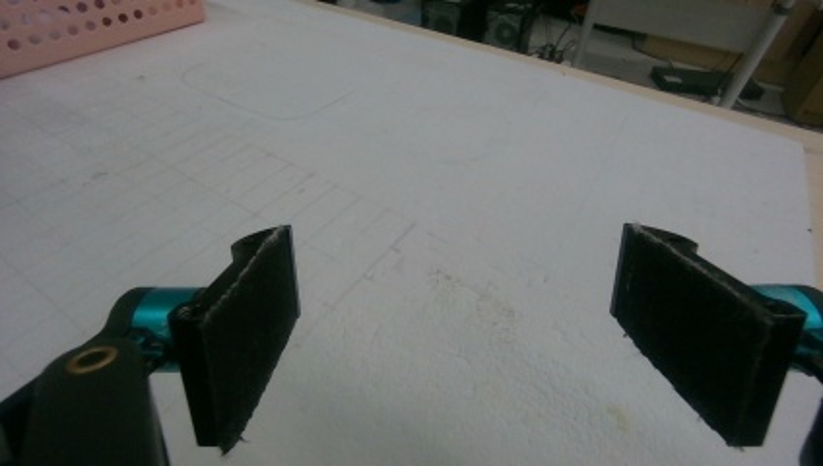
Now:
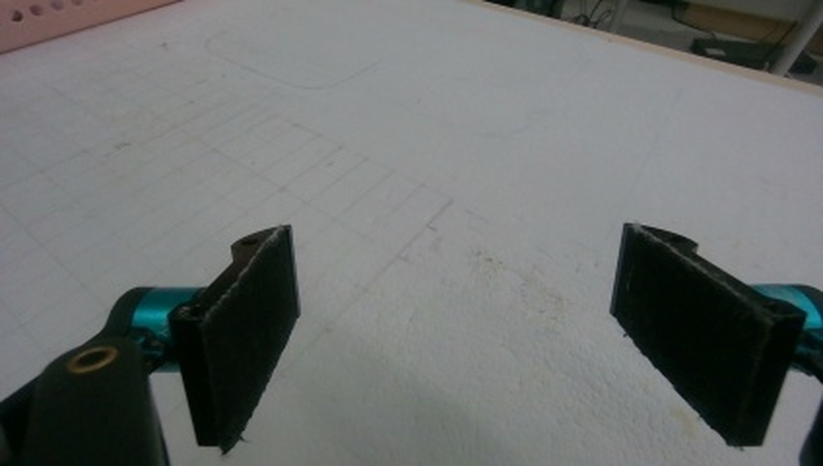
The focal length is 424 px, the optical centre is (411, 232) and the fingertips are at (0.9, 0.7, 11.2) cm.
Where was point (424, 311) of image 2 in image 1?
[387, 326]
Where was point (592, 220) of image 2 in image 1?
[543, 239]
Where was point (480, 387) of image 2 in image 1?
[437, 394]
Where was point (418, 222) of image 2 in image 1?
[383, 244]
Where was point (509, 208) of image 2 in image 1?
[467, 230]
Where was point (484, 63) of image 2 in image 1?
[448, 94]
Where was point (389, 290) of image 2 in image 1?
[355, 307]
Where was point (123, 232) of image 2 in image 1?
[99, 258]
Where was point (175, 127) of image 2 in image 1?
[152, 157]
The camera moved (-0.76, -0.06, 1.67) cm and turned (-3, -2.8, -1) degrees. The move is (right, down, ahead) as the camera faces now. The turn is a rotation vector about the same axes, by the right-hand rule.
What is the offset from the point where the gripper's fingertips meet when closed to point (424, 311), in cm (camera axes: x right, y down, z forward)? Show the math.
Same point in image 1: (387, 326)
Lens distortion: small
Without the rotation = (387, 326) rotated by (3, 2.8, 1) degrees = (406, 303)
Disparity in x = 406 - 424 = -18 px
Pixels from centre = 406 - 411 = -5 px
Depth = (focal length * move right - pixels from centre * move ahead) / disparity = (424 * (-0.76) - (-5) * 1.67) / (-18) = (-322.24 - (-8.35)) / (-18) = -313.89 / (-18) = 17.4 cm
Right of the camera = (x - centre x) * depth / focal length = (424 - 411) * 17.4 / 424 = 0.5 cm
Down from the camera = (y - centre y) * depth / focal length = (311 - 232) * 17.4 / 424 = 3.2 cm
Offset = (right, down, depth) - fingertips = (0.5, 3.2, 17.4) - (0.9, 0.7, 11.2) = (-0.4, 2.5, 6.2) cm
Is that point where the fingertips would close? no
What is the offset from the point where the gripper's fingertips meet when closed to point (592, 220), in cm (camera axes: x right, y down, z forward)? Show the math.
Same point in image 1: (543, 239)
Lens distortion: small
Without the rotation = (543, 239) rotated by (3, 2.8, 1) degrees = (566, 219)
Disparity in x = 566 - 592 = -26 px
Pixels from centre = 566 - 411 = 155 px
Depth = (focal length * move right - pixels from centre * move ahead) / disparity = (424 * (-0.76) - 155 * 1.67) / (-26) = (-322.24 - 258.85) / (-26) = -581.09 / (-26) = 22.3 cm
Right of the camera = (x - centre x) * depth / focal length = (592 - 411) * 22.3 / 424 = 9.5 cm
Down from the camera = (y - centre y) * depth / focal length = (220 - 232) * 22.3 / 424 = -0.6 cm
Offset = (right, down, depth) - fingertips = (9.5, -0.6, 22.3) - (0.9, 0.7, 11.2) = (8.6, -1.3, 11.1) cm
Is that point where the fingertips would close? no
